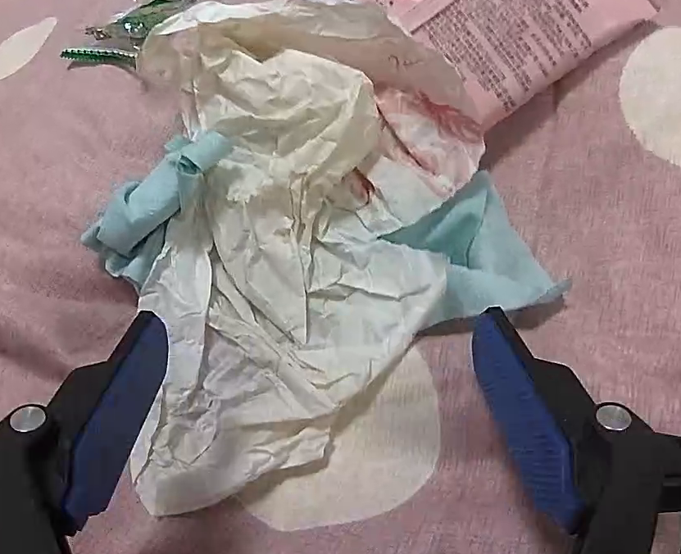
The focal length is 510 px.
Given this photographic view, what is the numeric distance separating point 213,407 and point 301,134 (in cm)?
8.8

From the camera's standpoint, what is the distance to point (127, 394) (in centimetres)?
9.3

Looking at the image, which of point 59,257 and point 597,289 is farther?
point 59,257

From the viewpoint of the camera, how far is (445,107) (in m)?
0.158

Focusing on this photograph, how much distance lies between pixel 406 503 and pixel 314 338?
0.053m

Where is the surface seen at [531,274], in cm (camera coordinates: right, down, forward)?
(5.8, 0.1, 14.7)

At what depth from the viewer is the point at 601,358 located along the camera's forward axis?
12.2 cm

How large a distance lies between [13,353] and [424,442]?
0.131 meters

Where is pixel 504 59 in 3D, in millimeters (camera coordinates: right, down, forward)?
(60, -76, 163)

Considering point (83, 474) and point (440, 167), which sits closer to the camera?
point (83, 474)

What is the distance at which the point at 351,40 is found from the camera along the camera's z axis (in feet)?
0.499

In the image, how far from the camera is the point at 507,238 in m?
0.153

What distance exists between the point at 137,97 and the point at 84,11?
4.91 inches

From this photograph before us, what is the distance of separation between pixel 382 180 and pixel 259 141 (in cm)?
4.1

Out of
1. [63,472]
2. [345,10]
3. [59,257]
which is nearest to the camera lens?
[63,472]

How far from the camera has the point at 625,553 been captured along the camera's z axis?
0.171 ft

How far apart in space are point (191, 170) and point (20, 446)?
107mm

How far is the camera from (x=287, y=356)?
0.466ft

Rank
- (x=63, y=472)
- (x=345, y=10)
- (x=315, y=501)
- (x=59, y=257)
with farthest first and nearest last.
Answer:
1. (x=59, y=257)
2. (x=345, y=10)
3. (x=315, y=501)
4. (x=63, y=472)

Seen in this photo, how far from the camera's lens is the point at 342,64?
0.157 m

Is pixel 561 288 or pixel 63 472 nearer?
pixel 63 472

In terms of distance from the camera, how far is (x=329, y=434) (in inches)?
5.21

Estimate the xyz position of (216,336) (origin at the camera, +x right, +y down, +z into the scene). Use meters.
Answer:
(-0.037, 0.019, 0.149)
